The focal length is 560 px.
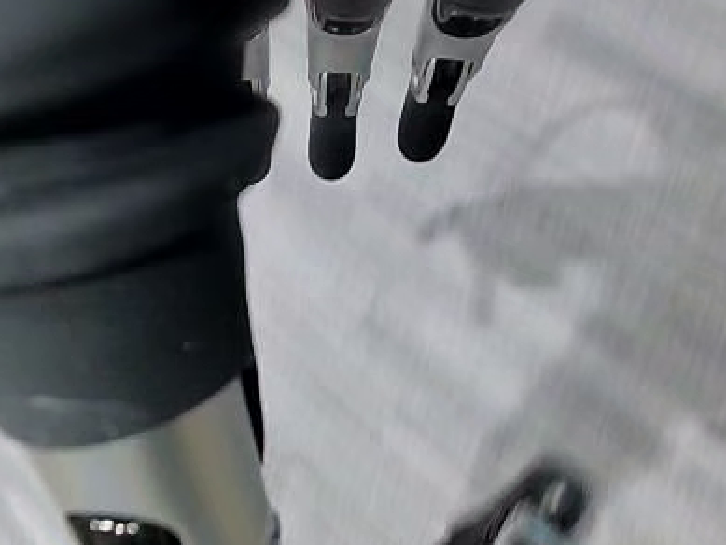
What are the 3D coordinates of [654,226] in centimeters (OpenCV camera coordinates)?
(25.1, -4.1, 52.9)

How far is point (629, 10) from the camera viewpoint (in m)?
0.536

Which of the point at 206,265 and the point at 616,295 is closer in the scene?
the point at 206,265

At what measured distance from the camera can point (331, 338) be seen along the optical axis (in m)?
0.593

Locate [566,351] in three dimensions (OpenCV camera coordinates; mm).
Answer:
(181, 72, 543)

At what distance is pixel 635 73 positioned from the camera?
1.750 feet

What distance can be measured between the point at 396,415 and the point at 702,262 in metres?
0.301

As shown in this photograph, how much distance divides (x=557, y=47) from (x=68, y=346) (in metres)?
0.576

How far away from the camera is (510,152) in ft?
1.832

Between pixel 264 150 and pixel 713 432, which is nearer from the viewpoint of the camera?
pixel 264 150

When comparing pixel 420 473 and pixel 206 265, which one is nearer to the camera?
pixel 206 265

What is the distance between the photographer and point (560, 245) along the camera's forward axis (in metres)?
0.546

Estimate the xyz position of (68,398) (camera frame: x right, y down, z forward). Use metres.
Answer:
(-0.037, 0.016, 0.068)

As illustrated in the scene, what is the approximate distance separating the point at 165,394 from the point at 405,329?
50.8 cm

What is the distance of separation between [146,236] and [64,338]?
1.7cm

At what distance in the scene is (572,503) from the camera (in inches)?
21.13

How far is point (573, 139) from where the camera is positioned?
0.545m

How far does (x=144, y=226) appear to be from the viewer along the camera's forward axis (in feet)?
0.190

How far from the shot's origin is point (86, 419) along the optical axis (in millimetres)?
71

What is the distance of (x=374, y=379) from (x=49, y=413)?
0.523 metres

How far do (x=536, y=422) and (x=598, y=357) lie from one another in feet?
0.265
